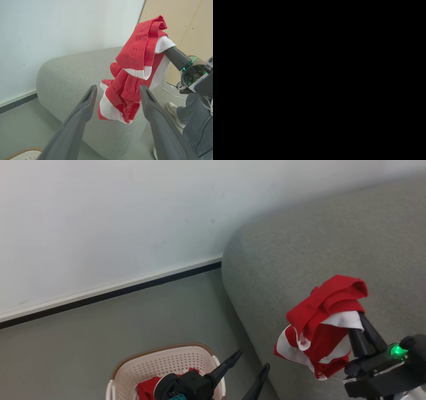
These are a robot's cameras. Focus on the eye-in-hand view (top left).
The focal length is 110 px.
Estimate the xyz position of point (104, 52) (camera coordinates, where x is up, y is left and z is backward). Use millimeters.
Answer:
(190, 8, -761)

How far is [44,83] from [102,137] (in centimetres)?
36.0

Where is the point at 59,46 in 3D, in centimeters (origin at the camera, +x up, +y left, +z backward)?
(21.3, 30.0, -72.7)

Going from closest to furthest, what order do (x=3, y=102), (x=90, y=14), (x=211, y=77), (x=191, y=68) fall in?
(x=211, y=77)
(x=191, y=68)
(x=3, y=102)
(x=90, y=14)

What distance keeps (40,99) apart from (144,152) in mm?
656

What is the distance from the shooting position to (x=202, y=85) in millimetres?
145

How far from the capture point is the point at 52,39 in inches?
26.35

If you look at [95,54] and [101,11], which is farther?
[101,11]

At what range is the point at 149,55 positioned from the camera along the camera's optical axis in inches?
6.44

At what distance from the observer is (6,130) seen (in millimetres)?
546

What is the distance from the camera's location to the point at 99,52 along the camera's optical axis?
0.740m

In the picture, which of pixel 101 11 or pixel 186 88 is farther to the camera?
pixel 101 11

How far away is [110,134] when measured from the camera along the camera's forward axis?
0.384m

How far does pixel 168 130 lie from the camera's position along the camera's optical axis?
0.062 meters

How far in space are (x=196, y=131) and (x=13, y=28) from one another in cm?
92.7

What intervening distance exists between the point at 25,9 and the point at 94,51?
15.77 inches

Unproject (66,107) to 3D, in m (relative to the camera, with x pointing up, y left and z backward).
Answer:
(-0.116, 0.167, -0.470)

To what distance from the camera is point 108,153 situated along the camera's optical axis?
0.418 metres

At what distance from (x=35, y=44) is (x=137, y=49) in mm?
630

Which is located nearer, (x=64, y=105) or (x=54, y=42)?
(x=64, y=105)

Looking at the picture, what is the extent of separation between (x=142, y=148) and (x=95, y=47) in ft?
2.881

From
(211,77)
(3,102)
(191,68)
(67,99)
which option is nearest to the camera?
(211,77)

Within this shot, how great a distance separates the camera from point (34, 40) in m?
0.597
